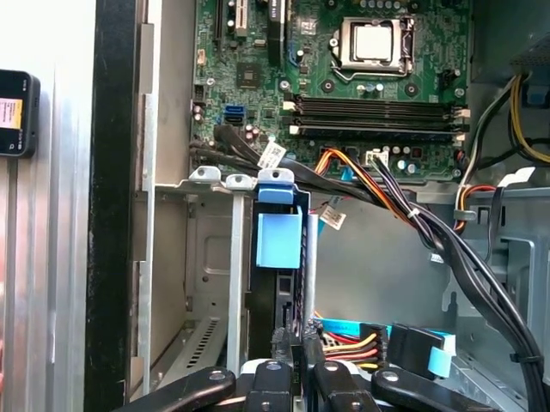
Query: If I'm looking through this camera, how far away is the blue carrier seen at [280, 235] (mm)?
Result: 164 mm
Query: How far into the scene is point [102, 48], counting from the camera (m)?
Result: 0.145 m
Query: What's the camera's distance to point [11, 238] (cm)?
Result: 32.2 cm
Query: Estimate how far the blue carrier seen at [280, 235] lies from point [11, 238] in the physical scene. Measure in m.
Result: 0.301 m
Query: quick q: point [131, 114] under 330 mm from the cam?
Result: yes
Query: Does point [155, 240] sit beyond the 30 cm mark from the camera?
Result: no
